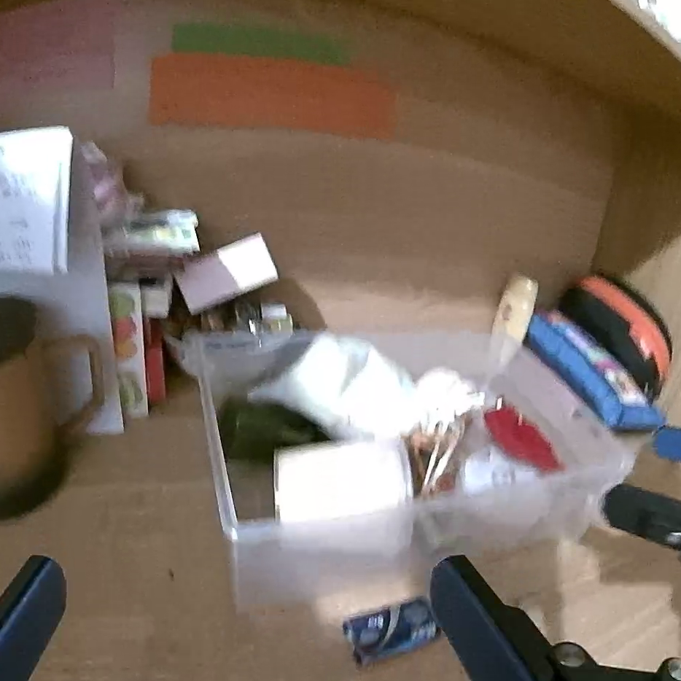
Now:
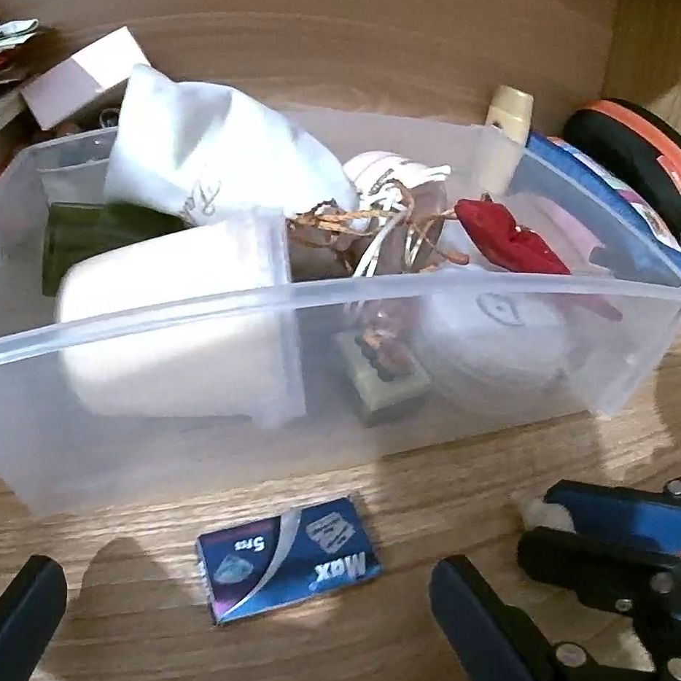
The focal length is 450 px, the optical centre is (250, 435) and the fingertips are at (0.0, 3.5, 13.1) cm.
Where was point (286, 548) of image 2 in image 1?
[394, 625]
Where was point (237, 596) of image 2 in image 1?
[370, 650]
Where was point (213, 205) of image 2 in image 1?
[353, 425]
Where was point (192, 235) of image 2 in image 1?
[350, 453]
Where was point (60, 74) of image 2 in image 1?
[207, 267]
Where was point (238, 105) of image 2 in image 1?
[372, 358]
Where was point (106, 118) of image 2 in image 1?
[241, 311]
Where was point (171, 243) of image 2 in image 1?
[340, 458]
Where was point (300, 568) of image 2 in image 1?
[402, 634]
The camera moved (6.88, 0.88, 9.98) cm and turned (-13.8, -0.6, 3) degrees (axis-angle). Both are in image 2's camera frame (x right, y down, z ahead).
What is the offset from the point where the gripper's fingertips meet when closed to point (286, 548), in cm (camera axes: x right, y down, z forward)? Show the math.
Same point in image 1: (394, 625)
Lens distortion: too large to triangulate
Depth by eye: about 12.1 cm
Right of the camera = (x - centre x) * depth / focal length = (286 - 250) * 12.1 / 450 = 1.0 cm
Down from the camera = (y - centre y) * depth / focal length = (548 - 435) * 12.1 / 450 = 3.0 cm
Offset = (right, down, depth) - fingertips = (1.0, 3.0, 12.1) - (0.0, 3.5, 13.1) = (1.0, -0.5, -1.0) cm
Is that point where the fingertips would close? yes
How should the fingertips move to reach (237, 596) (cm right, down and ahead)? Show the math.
Same point in image 1: (370, 650)
Lens distortion: too large to triangulate
Depth by eye: about 11.4 cm
Right of the camera: about -0.3 cm
Down from the camera: about 4.3 cm
Offset = (right, down, depth) - fingertips = (-0.3, 4.3, 11.4) - (0.0, 3.5, 13.1) = (-0.3, 0.8, -1.7) cm
Is that point where the fingertips would close? yes
